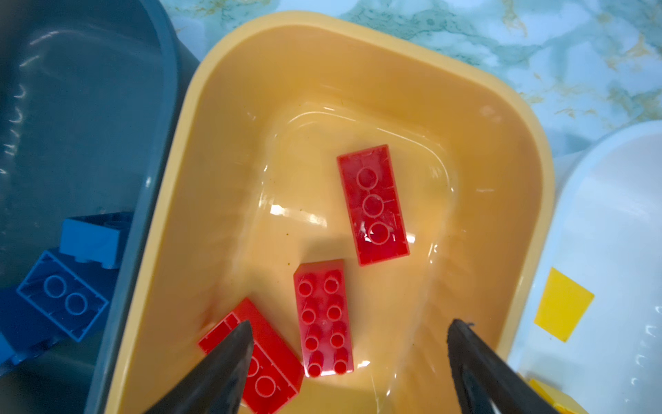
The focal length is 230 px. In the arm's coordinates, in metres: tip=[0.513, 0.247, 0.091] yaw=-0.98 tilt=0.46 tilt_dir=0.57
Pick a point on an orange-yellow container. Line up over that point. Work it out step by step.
Orange-yellow container: pixel (309, 88)
Going straight down, the gripper lands at: (345, 288)
Gap right in the picture ~ -0.022 m
Gap up in the picture ~ 0.113 m
Picture right, in the arm's axes = (cos(yaw), sin(yaw)) = (cos(-0.98), sin(-0.98)) = (0.557, -0.830)
Picture up, in the arm's axes = (-sin(yaw), cos(yaw)) = (0.830, 0.557)
Move = gap right * picture right + gap up * picture up = -0.022 * (0.557, -0.830) + 0.113 * (0.830, 0.557) = (0.082, 0.081) m
Goal = tip + move = (0.513, 0.247) + (0.082, 0.081) = (0.595, 0.328) m
Length of the move = sqrt(0.082**2 + 0.081**2) = 0.115 m
Lined up to begin with (within 0.02 m)? 0.115 >= 0.02, so no
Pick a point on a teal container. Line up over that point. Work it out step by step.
Teal container: pixel (97, 66)
Going straight down, the gripper lands at: (345, 288)
Gap right in the picture ~ -0.166 m
Gap up in the picture ~ 0.134 m
Picture right, in the arm's axes = (cos(yaw), sin(yaw)) = (cos(-0.98), sin(-0.98)) = (0.557, -0.830)
Picture up, in the arm's axes = (-sin(yaw), cos(yaw)) = (0.830, 0.557)
Move = gap right * picture right + gap up * picture up = -0.166 * (0.557, -0.830) + 0.134 * (0.830, 0.557) = (0.019, 0.212) m
Goal = tip + move = (0.513, 0.247) + (0.019, 0.212) = (0.532, 0.459) m
Length of the move = sqrt(0.019**2 + 0.212**2) = 0.213 m
Lined up to begin with (within 0.02 m)? 0.213 >= 0.02, so no
